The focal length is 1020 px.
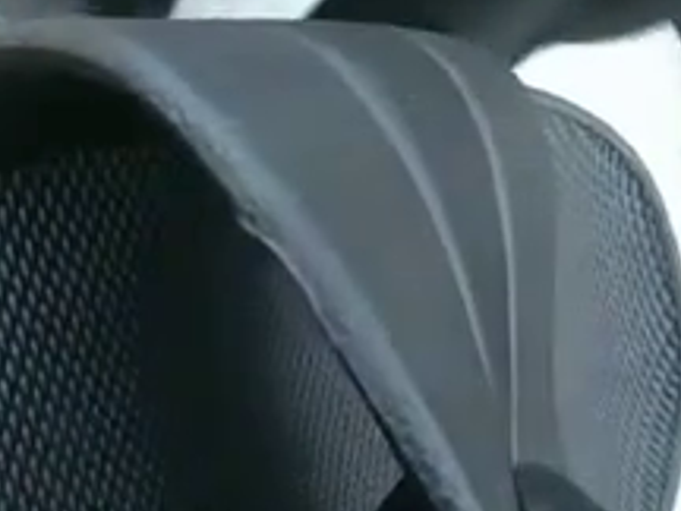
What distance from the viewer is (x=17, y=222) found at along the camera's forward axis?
135 millimetres

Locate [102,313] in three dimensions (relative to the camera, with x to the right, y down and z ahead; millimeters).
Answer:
(-32, 8, 140)

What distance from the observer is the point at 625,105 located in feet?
5.420

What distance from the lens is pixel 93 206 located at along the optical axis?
5.49 inches

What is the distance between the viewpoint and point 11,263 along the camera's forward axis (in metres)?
0.135

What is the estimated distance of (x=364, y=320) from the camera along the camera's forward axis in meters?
0.082

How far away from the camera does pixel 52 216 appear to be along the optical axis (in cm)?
13.7

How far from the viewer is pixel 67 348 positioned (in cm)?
13.8

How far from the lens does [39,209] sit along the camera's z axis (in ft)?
0.447

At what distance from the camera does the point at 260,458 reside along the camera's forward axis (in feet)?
0.489
